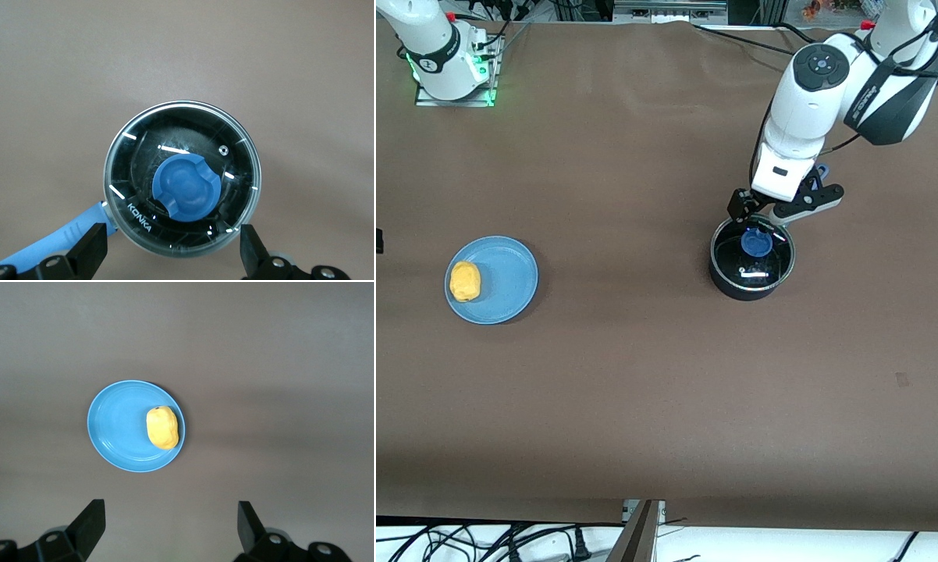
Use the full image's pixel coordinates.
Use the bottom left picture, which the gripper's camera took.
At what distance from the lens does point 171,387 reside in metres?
0.45

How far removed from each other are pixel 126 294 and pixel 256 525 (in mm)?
425

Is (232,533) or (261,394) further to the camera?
(232,533)

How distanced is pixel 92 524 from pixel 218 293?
0.40m

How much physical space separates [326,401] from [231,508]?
0.31 meters

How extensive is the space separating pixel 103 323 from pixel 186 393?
0.20 metres

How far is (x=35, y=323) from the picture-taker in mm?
419

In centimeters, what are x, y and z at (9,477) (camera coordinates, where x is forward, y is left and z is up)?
(52.7, 42.2, -12.9)

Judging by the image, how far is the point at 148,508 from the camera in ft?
1.76

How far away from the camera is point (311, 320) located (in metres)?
0.40

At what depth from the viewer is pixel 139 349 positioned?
1.401 feet

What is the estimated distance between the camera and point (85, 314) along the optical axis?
41.2 centimetres

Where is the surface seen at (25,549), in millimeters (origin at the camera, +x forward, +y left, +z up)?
(105, 77, -59)

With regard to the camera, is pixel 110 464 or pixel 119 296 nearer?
pixel 119 296

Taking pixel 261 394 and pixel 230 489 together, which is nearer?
pixel 261 394

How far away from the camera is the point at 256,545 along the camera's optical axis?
10.2cm

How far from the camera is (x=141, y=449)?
48.5 centimetres

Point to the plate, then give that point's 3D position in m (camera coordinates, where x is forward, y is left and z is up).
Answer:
[113, 425], at (0.472, 0.155, -0.005)
